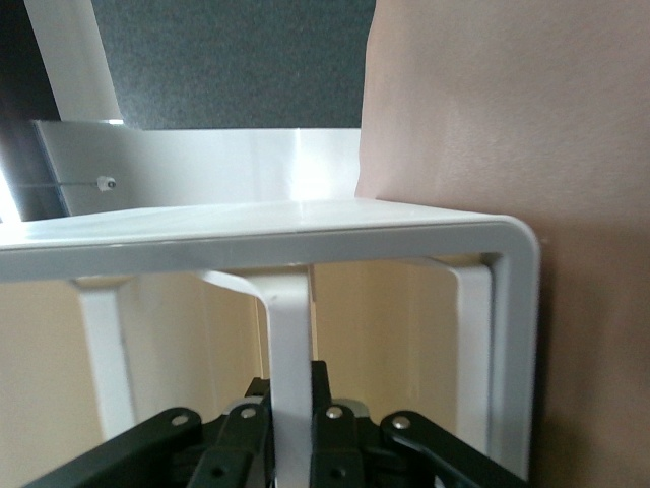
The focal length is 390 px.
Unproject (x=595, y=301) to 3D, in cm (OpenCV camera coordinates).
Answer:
(8.4, 1.7, 12.3)

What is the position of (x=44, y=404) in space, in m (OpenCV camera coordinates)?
(-0.130, 0.071, 0.179)

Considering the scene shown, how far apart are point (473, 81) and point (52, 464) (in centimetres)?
28.0

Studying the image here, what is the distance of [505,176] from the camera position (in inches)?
6.92

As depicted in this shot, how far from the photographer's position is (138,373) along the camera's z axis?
0.488 feet

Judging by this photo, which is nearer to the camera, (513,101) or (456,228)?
(456,228)

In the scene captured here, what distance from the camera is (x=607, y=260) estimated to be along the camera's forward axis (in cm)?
11.7

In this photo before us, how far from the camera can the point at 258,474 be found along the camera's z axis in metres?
0.089

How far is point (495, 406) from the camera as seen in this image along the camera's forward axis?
0.150 m

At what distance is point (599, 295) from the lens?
12.1 cm

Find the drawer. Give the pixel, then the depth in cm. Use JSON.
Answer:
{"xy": [286, 325], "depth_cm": 12.1}

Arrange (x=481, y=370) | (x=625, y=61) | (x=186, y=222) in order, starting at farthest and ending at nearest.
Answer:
(x=186, y=222) → (x=481, y=370) → (x=625, y=61)

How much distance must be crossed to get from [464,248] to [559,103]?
2.44 inches

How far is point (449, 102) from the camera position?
9.35 inches

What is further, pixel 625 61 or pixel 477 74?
pixel 477 74

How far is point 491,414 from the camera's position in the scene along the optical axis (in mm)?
151

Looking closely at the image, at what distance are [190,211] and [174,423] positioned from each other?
18.7cm

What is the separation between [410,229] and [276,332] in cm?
5.5
